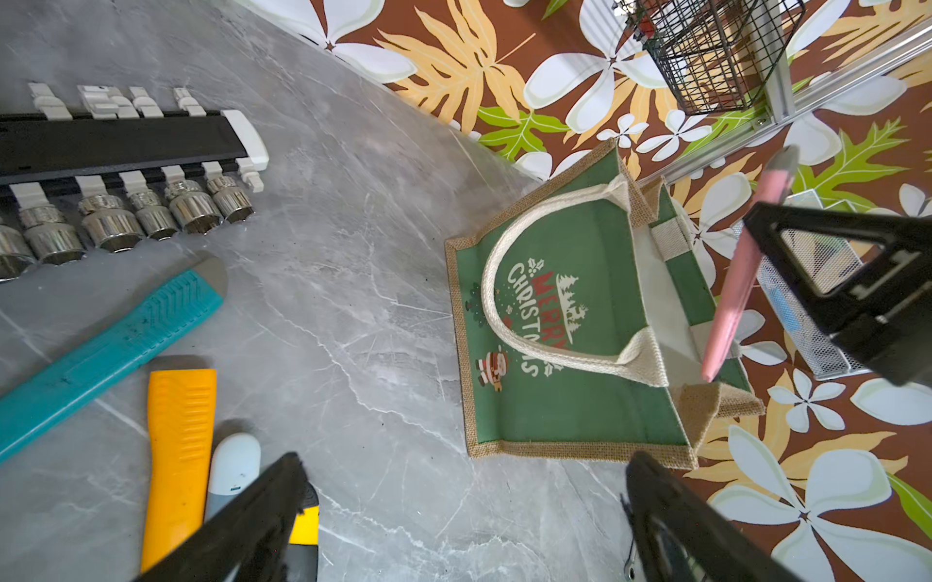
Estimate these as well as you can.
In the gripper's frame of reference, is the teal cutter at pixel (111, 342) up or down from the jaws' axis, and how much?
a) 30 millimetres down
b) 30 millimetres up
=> a
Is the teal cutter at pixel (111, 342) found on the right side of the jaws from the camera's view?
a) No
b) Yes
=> a
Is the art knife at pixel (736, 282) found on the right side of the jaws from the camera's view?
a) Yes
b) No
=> a
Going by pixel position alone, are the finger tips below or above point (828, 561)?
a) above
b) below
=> a
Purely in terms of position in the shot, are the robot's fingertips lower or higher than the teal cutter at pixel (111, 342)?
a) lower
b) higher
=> a
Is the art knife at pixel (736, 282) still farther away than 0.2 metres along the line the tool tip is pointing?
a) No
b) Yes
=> a
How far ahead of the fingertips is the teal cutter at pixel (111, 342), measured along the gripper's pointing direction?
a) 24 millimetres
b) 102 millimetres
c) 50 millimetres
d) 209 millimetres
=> b
